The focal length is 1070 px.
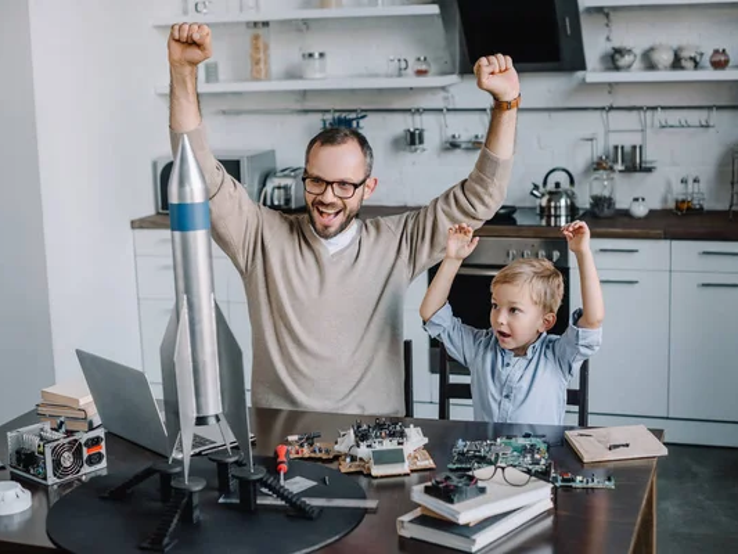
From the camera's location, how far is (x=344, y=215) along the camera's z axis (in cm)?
270

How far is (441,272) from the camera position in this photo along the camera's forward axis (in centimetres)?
264

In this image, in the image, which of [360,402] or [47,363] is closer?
[360,402]

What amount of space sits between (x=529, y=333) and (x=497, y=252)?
1964 millimetres

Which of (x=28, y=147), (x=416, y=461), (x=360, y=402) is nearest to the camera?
(x=416, y=461)

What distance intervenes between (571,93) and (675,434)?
1.63 m

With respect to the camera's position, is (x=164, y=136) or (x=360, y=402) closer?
(x=360, y=402)

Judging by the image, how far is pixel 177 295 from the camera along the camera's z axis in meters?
1.90

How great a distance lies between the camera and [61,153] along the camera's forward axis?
4.70 metres

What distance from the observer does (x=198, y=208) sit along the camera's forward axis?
187 cm

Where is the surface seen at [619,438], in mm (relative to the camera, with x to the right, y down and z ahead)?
(538, 346, 2302)

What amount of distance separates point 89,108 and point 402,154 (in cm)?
150

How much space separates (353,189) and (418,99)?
2.64m

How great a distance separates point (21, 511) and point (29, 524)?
61 millimetres

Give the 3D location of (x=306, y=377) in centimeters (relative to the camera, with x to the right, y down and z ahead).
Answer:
(-16, 25, 273)

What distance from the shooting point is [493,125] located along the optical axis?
263 centimetres

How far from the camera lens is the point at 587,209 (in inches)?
196

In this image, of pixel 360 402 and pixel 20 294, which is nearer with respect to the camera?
pixel 360 402

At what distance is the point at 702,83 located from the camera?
488 centimetres

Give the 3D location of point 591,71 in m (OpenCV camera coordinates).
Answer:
(1.02, -0.94, 4.91)

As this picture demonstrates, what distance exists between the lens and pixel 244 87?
16.9 ft

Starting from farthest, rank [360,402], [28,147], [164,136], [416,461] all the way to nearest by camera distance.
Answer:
[164,136], [28,147], [360,402], [416,461]

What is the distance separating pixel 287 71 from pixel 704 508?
9.42ft
